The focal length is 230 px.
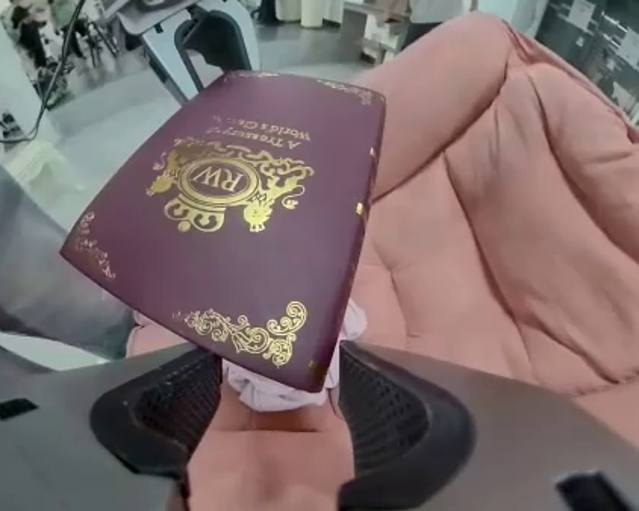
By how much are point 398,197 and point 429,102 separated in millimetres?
162

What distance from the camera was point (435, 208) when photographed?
341 mm

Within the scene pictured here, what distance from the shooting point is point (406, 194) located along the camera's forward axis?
379mm

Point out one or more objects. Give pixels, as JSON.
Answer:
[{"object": "book", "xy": [230, 219]}]

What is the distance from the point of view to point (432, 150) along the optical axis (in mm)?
333

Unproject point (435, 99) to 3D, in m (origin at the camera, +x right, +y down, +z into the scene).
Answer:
(0.184, -0.227, 0.291)

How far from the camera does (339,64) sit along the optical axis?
88.82 inches

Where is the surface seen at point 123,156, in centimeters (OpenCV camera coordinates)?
(-148.1, -73.7, 125.8)

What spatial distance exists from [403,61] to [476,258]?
0.32m

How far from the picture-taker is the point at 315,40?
79.54 inches

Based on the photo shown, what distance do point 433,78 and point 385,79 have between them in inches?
3.15

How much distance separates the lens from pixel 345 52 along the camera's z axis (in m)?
2.22

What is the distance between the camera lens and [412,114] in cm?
31.5

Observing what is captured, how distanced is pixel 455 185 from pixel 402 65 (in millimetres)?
210

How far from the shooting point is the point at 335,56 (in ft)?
7.34
